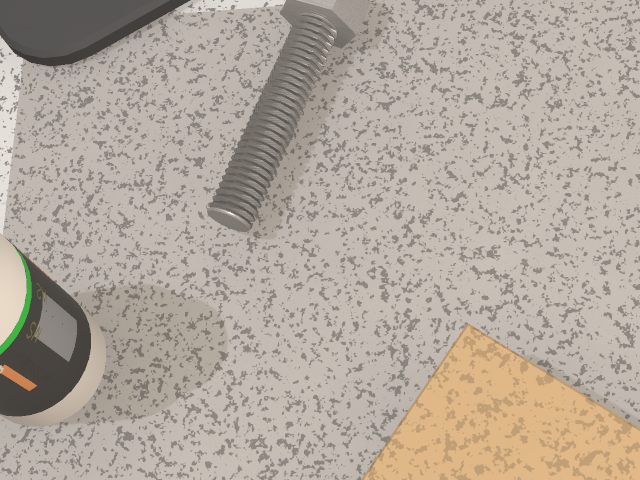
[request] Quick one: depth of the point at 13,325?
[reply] I'd estimate 31.4 cm.
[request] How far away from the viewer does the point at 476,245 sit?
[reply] 37.5 cm.
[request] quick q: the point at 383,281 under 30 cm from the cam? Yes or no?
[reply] no
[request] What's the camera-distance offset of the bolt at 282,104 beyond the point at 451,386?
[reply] Around 6.5 cm, I think.
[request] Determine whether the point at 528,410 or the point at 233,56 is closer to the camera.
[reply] It's the point at 528,410.
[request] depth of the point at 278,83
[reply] Its depth is about 38.6 cm.
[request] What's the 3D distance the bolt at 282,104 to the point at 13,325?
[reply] Straight line: 12.0 cm.
